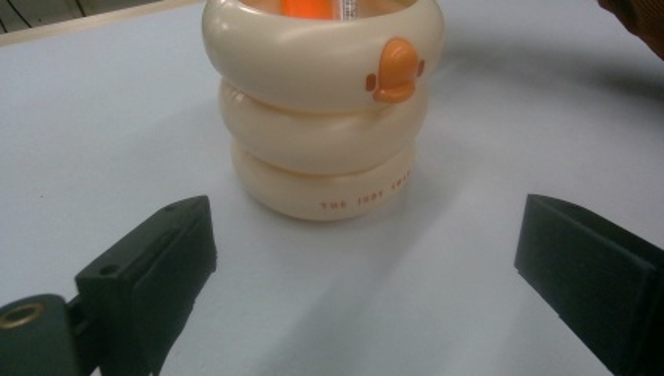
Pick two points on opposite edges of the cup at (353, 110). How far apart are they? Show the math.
True span ~ 9.0 cm
Opposite edges: (221, 110), (425, 110)
Span in the image = 425 - 221 = 204 px
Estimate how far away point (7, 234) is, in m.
0.169
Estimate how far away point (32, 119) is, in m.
0.234
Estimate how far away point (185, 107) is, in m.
0.250
